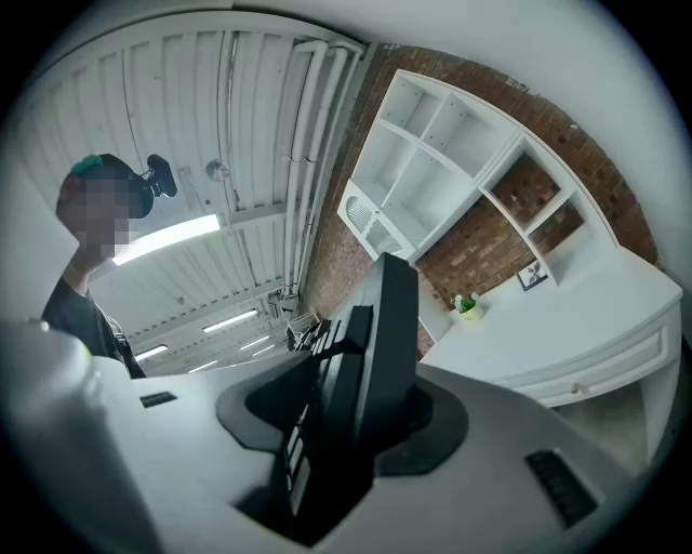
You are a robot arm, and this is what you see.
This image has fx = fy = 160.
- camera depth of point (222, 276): 2.42 m
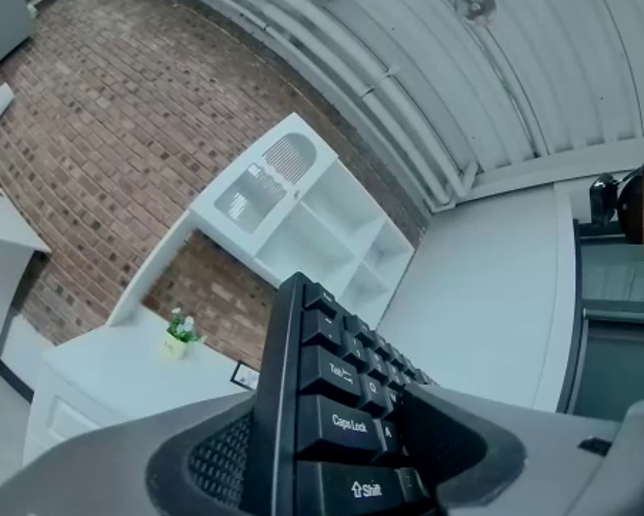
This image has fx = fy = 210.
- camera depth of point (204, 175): 1.03 m
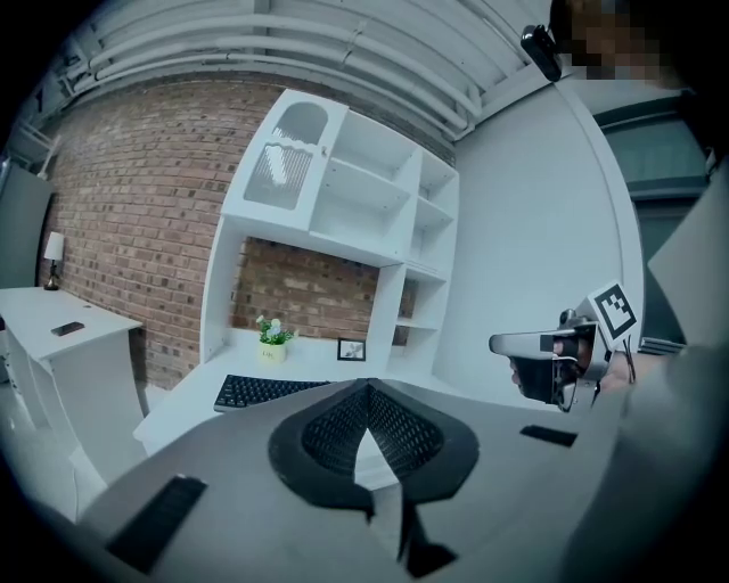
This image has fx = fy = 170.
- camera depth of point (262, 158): 0.46 m
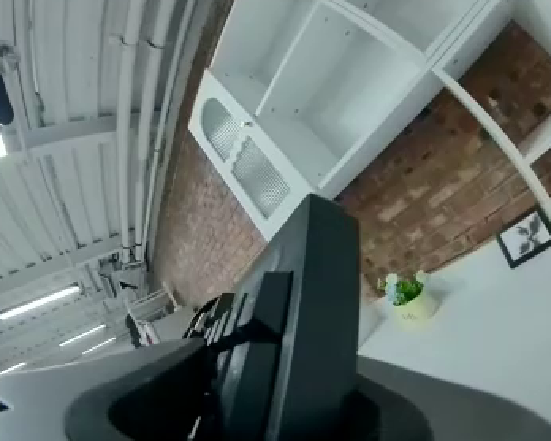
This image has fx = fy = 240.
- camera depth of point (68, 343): 3.60 m
